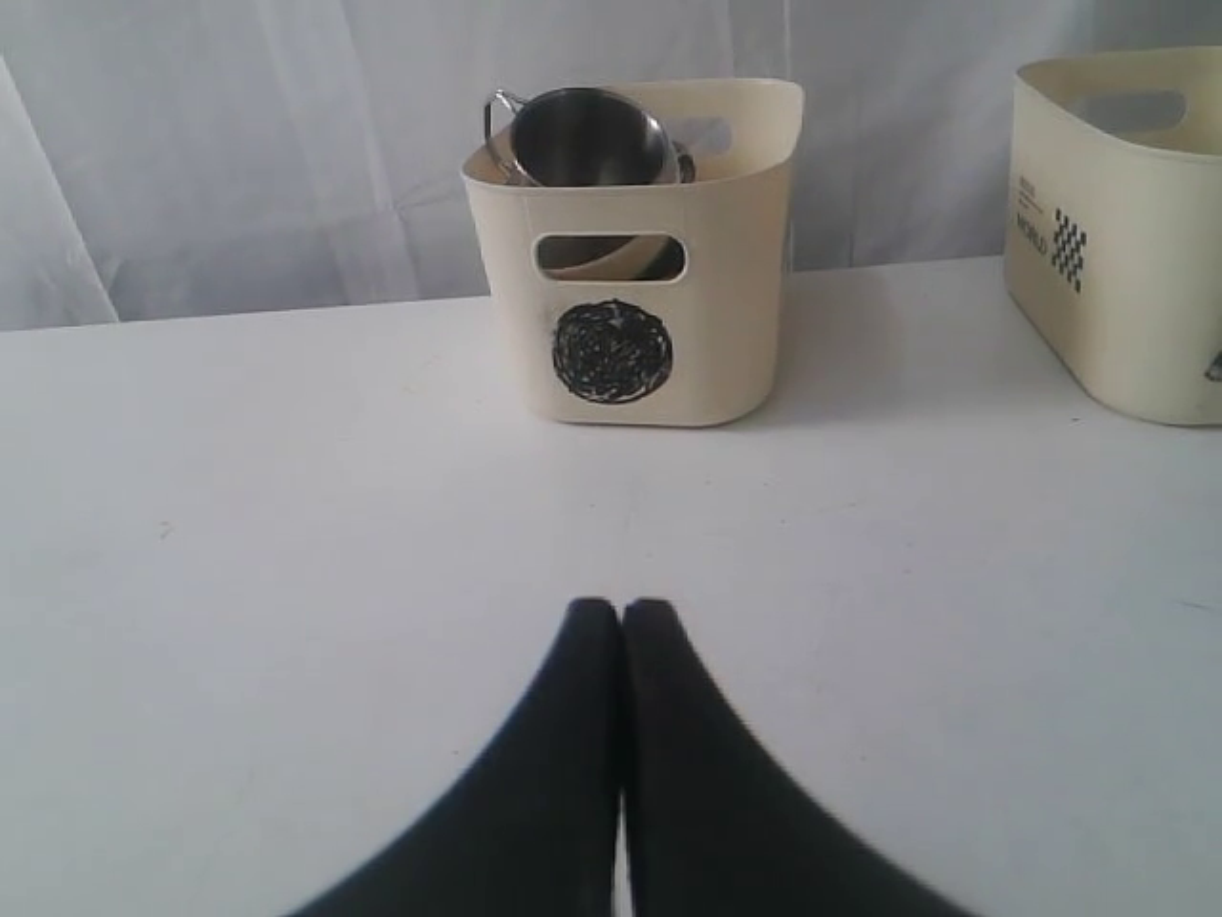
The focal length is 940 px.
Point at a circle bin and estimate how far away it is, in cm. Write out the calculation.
Pixel: (676, 352)
Edge pixels: (482, 252), (781, 252)
Apparent size = 781 - 482 = 299 px
Actual size ≈ 15.6 cm
Depth = focal length · actual size / apparent size = 940 · 15.6 / 299 = 49.0 cm
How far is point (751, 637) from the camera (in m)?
0.379
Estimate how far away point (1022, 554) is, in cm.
41.0
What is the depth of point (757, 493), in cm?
46.7
